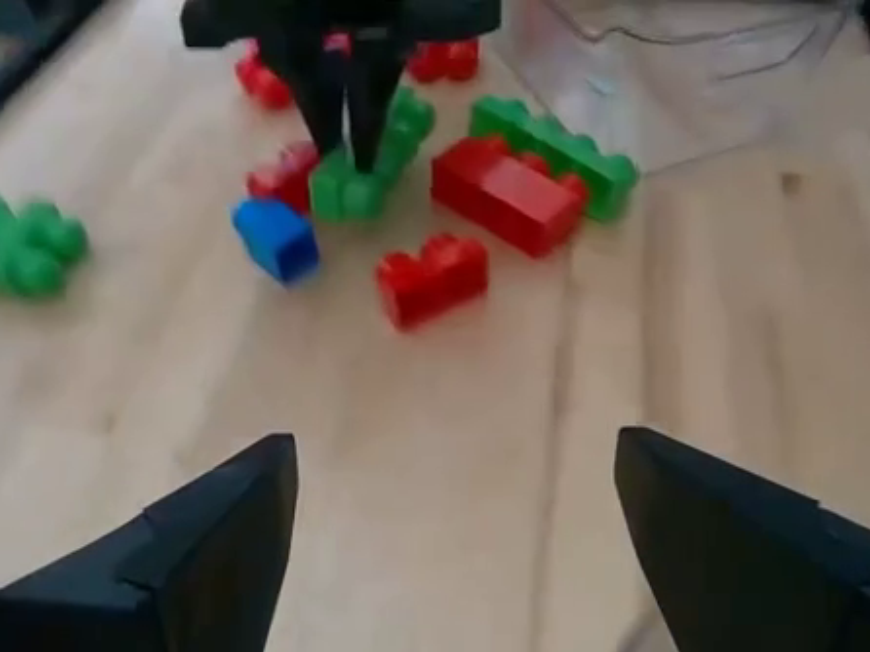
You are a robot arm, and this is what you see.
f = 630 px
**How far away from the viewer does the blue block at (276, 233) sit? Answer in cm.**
I'd estimate 39.4 centimetres.

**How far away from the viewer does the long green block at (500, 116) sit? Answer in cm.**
I'd estimate 45.2 centimetres.

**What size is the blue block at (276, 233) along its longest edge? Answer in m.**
around 0.061 metres

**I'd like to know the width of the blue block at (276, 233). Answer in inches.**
I'd estimate 1.6 inches.

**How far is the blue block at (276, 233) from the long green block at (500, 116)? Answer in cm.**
Somewhere around 18.7 centimetres.

